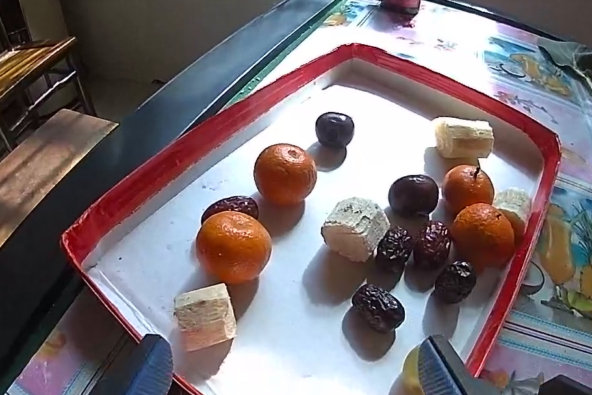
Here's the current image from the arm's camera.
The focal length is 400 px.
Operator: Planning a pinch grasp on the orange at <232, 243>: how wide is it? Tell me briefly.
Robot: roughly 3.4 centimeters
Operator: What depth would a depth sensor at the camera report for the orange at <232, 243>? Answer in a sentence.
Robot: I'd say 17.8 centimeters.
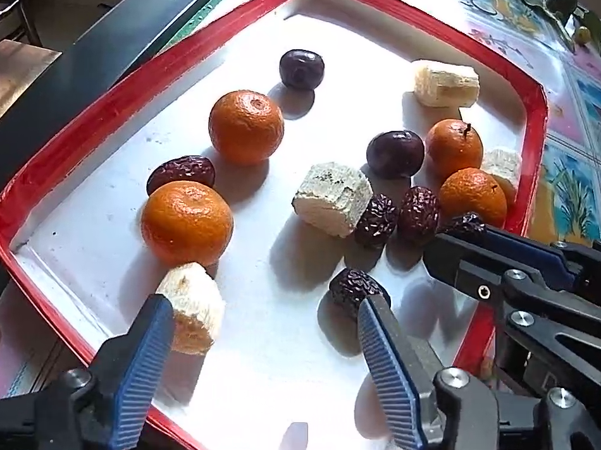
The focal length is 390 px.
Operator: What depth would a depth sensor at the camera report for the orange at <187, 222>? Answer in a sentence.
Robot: I'd say 13.8 centimeters.
